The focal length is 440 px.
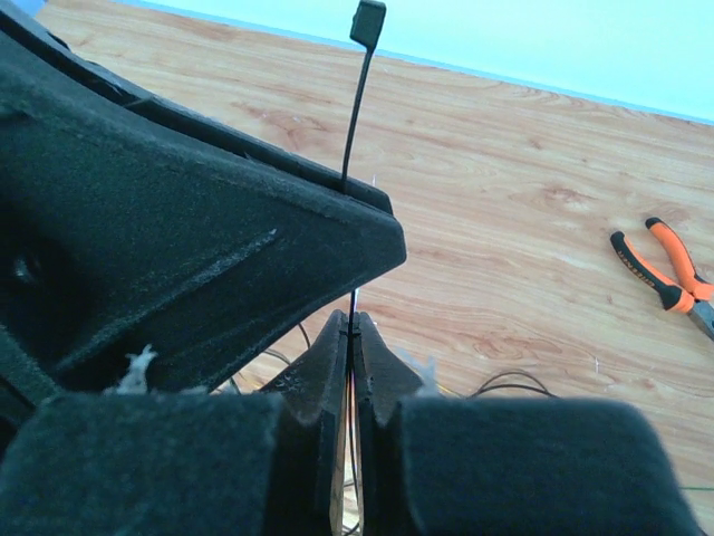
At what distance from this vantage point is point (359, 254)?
0.349 feet

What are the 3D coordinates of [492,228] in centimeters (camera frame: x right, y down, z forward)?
(14.8, -3.9, 46.3)

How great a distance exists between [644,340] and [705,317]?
57mm

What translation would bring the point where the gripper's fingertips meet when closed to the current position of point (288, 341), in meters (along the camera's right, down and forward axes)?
(-0.056, 0.053, 0.267)

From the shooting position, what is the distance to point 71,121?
0.208 ft

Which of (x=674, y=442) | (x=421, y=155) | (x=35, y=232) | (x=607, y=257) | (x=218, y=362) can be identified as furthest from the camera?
(x=421, y=155)

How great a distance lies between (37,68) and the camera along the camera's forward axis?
0.063 m

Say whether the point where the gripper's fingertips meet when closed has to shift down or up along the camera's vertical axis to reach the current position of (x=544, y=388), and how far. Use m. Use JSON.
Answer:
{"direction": "down", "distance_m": 0.093}

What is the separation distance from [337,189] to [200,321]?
0.145 ft

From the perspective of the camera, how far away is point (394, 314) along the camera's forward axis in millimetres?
426

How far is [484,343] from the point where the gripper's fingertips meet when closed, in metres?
0.300

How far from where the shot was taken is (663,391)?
15.44 inches

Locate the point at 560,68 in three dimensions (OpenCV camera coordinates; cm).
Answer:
(26.0, -24.7, 54.0)

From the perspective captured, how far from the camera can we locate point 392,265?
0.372 feet

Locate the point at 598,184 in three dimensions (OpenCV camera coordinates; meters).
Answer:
(0.274, -0.090, 0.483)

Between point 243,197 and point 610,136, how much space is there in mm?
552

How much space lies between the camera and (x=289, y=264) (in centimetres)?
9.9

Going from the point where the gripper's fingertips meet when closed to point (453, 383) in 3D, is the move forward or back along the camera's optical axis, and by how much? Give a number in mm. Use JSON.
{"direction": "forward", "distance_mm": 249}

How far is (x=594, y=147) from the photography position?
0.503 meters

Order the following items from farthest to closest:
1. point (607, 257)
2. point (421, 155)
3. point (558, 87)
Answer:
1. point (558, 87)
2. point (421, 155)
3. point (607, 257)

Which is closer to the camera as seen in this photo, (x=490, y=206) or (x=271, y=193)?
(x=271, y=193)

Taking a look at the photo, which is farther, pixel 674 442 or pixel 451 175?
pixel 451 175

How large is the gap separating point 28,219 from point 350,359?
0.070 meters

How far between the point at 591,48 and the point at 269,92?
39.1 centimetres

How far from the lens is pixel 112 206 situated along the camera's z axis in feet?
0.247

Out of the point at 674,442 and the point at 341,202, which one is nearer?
the point at 341,202

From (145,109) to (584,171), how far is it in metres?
0.513
